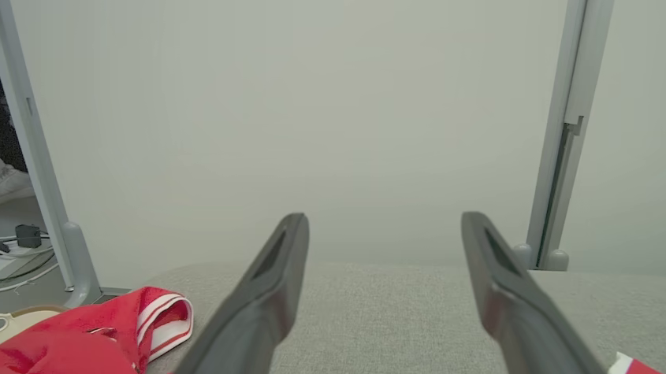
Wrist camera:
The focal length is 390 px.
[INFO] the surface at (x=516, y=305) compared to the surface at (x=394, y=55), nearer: the surface at (x=516, y=305)
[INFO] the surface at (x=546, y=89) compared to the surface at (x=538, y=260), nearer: the surface at (x=546, y=89)
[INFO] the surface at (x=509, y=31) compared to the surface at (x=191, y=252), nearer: the surface at (x=509, y=31)
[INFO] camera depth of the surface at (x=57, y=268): 1306 mm
